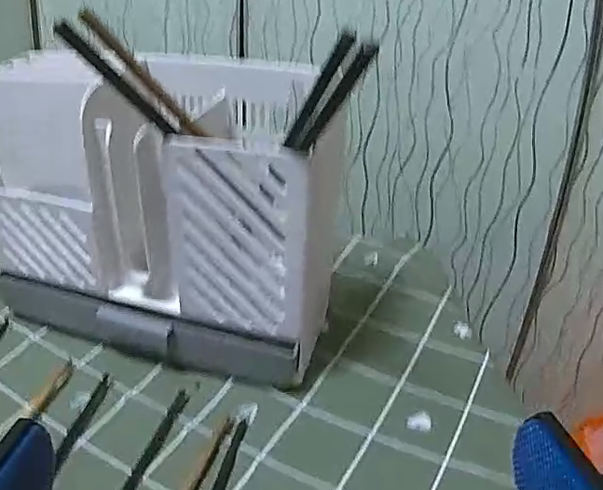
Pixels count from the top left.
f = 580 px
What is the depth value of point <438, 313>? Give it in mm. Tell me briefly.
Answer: Approximately 441 mm.
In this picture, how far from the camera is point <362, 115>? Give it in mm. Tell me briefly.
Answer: About 720 mm from the camera.
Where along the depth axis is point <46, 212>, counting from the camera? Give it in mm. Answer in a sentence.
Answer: Point <46, 212> sits about 348 mm away.
